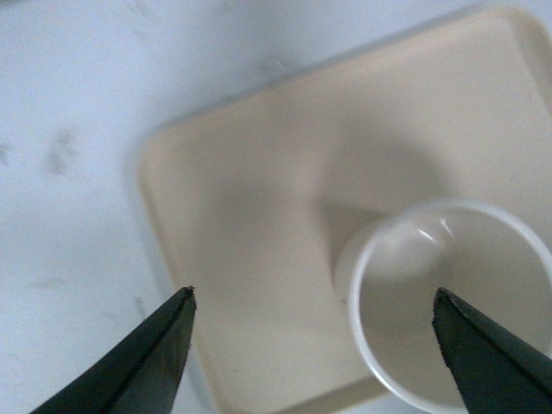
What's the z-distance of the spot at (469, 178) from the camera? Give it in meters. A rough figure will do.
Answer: Around 0.24 m.
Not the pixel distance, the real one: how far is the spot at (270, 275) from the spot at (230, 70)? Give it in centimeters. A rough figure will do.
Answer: Around 15 cm, point to point.
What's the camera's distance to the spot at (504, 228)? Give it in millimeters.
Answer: It's roughly 176 mm from the lens.
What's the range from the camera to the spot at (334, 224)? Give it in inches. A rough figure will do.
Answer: Maybe 9 in.
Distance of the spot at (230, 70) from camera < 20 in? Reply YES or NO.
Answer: YES
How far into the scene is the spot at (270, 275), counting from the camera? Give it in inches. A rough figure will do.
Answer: Its depth is about 9 in.
